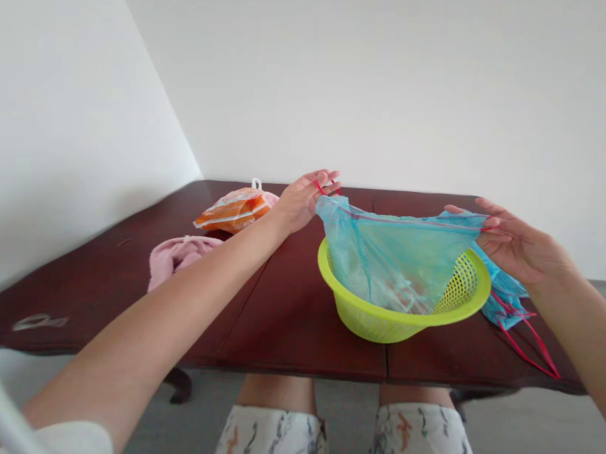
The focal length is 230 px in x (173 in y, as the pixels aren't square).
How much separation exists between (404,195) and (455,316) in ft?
2.20

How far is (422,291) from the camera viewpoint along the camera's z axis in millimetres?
386

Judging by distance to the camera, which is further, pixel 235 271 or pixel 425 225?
pixel 235 271

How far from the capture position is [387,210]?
86.8 cm

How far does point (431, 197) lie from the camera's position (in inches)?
30.86

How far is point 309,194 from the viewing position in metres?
0.39

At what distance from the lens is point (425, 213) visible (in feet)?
2.65

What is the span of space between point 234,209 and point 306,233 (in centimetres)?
22.0

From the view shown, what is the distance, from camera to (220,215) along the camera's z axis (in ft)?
2.29

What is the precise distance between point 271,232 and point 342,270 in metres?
0.14

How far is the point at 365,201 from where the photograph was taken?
91.5 centimetres

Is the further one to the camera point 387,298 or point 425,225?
point 387,298

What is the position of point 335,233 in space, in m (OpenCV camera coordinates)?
(0.052, 0.013, 0.359)

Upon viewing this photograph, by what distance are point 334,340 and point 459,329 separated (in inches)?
10.04

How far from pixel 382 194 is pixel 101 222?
91.6 centimetres

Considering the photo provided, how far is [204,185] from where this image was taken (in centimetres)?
127.9

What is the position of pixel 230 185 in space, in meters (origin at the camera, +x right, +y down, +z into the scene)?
(-0.421, -0.337, 1.435)

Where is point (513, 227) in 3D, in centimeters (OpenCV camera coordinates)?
(28.5, 0.3, 26.8)

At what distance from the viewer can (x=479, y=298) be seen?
0.915ft

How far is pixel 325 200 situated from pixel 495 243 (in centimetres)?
27.2
